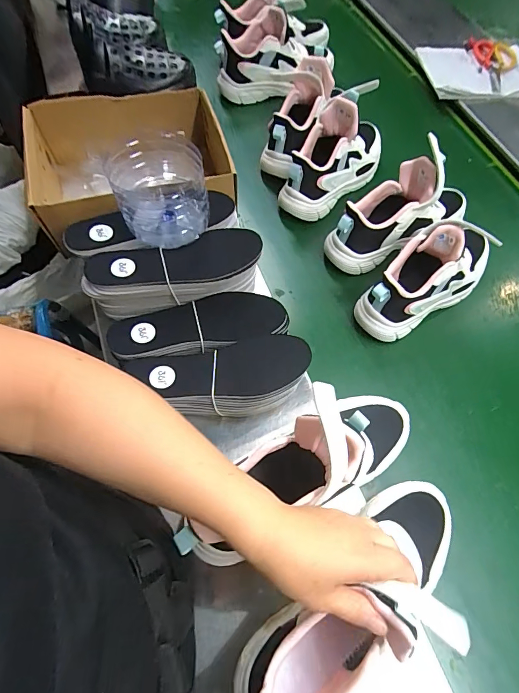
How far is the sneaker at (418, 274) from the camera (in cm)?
56.8
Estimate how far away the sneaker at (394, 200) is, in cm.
60.2
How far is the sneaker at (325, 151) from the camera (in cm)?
66.8
